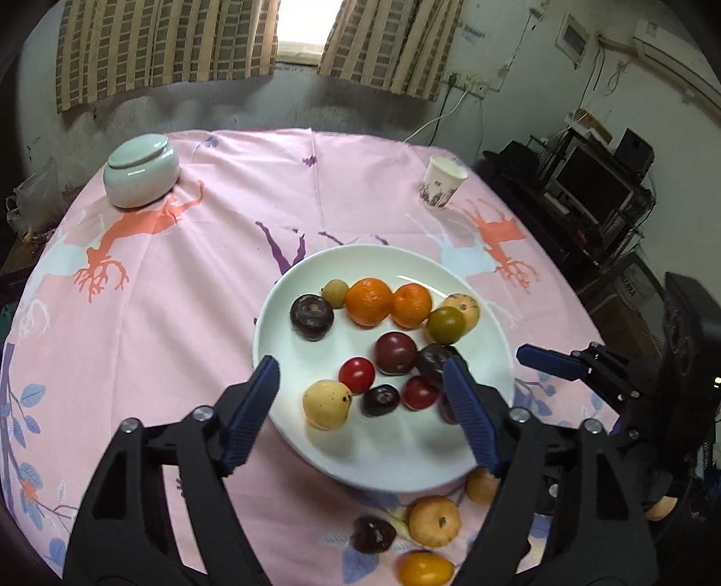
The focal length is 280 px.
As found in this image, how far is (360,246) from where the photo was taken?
1.017 ft

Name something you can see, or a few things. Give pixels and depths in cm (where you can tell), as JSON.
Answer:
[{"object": "yellow fruit", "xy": [326, 404], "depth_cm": 18.1}, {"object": "dark fruit", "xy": [373, 533]}, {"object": "table", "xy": [189, 280], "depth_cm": 26.1}, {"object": "yellow-orange fruit", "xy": [433, 520]}]

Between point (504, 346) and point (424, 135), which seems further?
point (424, 135)

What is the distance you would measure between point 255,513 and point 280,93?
3.701 ft

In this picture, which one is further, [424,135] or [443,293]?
[424,135]

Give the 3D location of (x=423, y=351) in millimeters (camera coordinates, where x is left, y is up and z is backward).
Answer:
(-52, -53, -217)

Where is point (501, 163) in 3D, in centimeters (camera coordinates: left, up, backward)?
(-66.7, 58.0, -109.6)

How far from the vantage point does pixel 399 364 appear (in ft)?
0.75

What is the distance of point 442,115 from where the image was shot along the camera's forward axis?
3.345ft

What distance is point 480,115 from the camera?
1.05 m

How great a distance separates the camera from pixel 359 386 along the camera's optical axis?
214 millimetres

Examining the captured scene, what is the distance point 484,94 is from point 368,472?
142.8 cm

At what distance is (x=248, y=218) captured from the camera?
0.33 m

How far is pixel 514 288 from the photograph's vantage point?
378 millimetres

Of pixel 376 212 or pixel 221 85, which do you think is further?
pixel 221 85

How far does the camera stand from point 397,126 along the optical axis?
103.9 centimetres

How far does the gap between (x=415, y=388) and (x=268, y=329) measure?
0.13 meters

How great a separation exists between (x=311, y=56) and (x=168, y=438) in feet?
3.61
